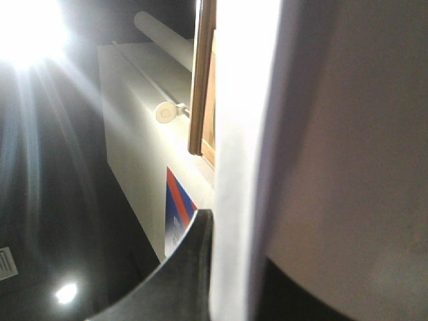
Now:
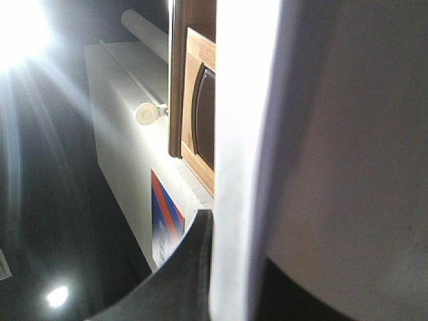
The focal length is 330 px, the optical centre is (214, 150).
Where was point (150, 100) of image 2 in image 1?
[167, 100]
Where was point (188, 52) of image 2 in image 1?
[213, 53]
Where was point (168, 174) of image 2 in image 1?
[185, 171]
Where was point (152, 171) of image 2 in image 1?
[168, 168]
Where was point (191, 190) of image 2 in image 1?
[211, 186]
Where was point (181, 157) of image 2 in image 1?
[201, 154]
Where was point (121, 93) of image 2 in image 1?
[136, 92]
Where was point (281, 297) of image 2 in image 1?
on the gripper
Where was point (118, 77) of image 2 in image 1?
[133, 77]
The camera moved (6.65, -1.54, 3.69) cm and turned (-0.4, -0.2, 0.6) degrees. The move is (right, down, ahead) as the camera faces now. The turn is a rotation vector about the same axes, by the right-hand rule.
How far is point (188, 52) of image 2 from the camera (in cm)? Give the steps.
In image 1: (213, 53)
Lens distortion: small
Without the rotation = (213, 53) rotated by (0.4, 0.2, -0.6) degrees = (213, 51)
Disparity in x = 213 - 188 = 25 px
Pixels from centre = 213 - 214 = -1 px
Depth = (focal length * move right - pixels from centre * move ahead) / disparity = (330 * 6.65 - (-1) * 3.69) / 25 = (2194.5 - (-3.69)) / 25 = 2198.19 / 25 = 87.9 cm
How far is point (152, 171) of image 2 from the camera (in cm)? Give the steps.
In image 1: (168, 168)
Lens distortion: small
Without the rotation = (168, 168) rotated by (0.4, 0.2, -0.6) degrees = (169, 166)
Disparity in x = 169 - 152 = 17 px
Pixels from centre = 169 - 214 = -45 px
Depth = (focal length * move right - pixels from centre * move ahead) / disparity = (330 * 6.65 - (-45) * 3.69) / 17 = (2194.5 - (-166.05)) / 17 = 2360.55 / 17 = 138.9 cm
